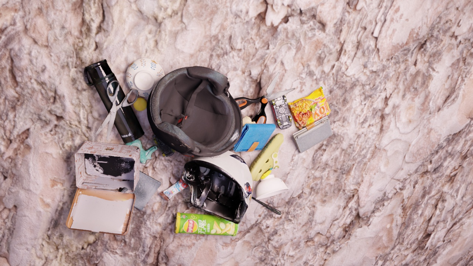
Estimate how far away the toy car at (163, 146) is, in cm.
107.4
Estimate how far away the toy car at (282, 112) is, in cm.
110.3
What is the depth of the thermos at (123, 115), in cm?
99.7
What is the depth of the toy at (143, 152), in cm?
107.2
